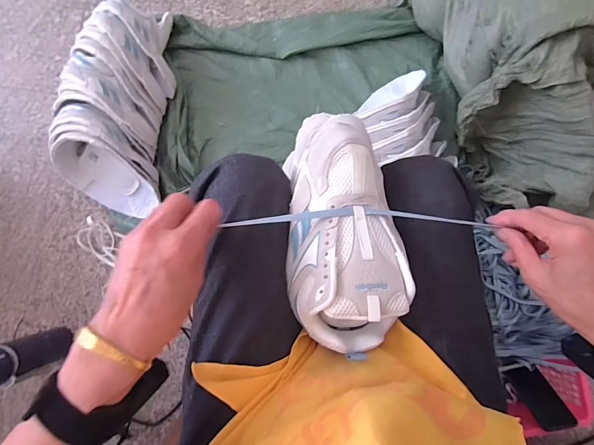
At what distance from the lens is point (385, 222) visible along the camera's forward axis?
35.7cm

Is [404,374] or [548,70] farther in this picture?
[548,70]

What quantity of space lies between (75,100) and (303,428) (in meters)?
0.713

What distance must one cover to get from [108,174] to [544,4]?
2.844 feet

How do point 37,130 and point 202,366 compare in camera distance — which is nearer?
point 202,366

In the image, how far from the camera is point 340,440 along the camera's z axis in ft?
0.884

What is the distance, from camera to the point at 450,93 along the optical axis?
0.856 m

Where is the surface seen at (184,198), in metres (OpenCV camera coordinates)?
(-0.097, -0.020, 0.300)

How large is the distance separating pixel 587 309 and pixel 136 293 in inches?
14.23

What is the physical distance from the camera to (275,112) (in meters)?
0.843

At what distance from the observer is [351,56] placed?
87.6 centimetres

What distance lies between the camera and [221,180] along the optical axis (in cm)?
38.0

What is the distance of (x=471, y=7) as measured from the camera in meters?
0.722

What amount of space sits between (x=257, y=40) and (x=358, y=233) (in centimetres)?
69.4

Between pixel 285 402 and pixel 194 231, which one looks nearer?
pixel 194 231

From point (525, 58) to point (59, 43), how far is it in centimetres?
98.1

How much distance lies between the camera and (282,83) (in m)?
0.851

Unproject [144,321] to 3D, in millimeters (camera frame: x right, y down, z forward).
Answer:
(-113, 73, 260)

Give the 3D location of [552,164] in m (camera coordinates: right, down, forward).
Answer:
(0.511, -0.117, 0.699)

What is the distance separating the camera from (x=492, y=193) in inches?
31.07

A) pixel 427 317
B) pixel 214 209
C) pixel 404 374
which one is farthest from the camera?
pixel 427 317

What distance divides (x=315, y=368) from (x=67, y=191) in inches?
27.66

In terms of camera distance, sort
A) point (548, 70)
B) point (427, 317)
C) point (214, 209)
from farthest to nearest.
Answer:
1. point (548, 70)
2. point (427, 317)
3. point (214, 209)
